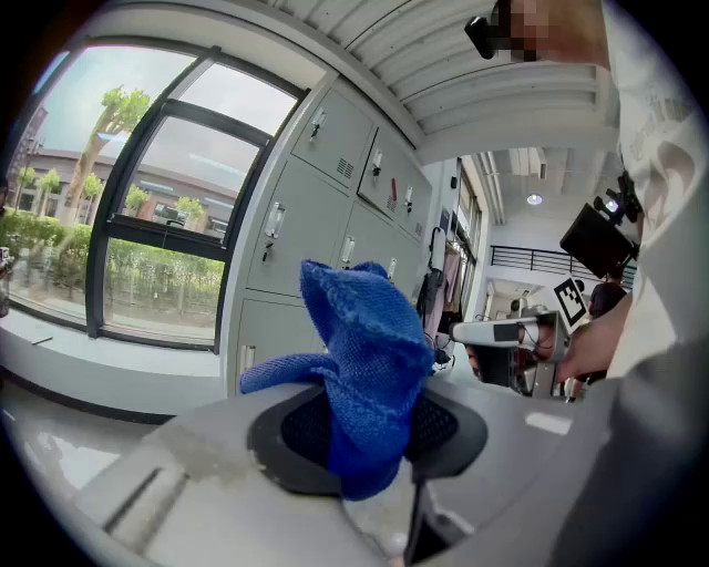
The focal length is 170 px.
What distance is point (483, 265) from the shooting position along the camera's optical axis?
310.0 centimetres

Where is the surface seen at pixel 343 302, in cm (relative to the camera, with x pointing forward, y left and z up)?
(7.7, 0.6, -0.7)

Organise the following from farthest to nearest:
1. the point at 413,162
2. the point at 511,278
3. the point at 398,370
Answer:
the point at 511,278 → the point at 413,162 → the point at 398,370

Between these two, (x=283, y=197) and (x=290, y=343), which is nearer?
(x=283, y=197)

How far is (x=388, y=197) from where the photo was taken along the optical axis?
0.74 meters

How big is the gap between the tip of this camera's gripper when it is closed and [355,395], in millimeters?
39

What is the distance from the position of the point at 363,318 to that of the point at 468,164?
12.295ft

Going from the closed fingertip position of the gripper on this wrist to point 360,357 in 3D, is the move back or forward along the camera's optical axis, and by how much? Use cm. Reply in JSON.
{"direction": "back", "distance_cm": 3.5}

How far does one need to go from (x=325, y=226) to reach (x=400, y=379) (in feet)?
1.92

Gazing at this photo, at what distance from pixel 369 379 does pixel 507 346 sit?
159 millimetres

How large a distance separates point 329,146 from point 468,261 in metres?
3.35

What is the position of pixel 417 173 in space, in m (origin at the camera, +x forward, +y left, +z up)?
(0.859, -0.356, 0.689)

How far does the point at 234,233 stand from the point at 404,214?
1058 millimetres

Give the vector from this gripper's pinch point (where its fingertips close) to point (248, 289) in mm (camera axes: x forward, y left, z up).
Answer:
(343, 338, 47)

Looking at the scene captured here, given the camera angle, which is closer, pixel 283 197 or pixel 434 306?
pixel 283 197

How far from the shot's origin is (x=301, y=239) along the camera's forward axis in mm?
533

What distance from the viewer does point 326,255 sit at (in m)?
0.60

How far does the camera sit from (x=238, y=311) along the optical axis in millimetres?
443

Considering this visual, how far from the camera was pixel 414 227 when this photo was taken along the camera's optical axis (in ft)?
3.03

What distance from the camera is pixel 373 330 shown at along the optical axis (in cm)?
7.1

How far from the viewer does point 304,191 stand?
50.1 centimetres

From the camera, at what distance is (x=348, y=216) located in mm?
631

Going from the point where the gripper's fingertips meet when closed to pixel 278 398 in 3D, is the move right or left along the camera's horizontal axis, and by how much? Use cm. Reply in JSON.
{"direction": "left", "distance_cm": 4.3}

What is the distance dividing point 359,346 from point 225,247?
1.21 metres

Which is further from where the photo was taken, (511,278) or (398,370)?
(511,278)

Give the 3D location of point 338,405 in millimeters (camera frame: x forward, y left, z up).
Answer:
(73, 10, -59)

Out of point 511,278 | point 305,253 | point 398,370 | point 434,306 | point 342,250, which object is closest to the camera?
point 398,370
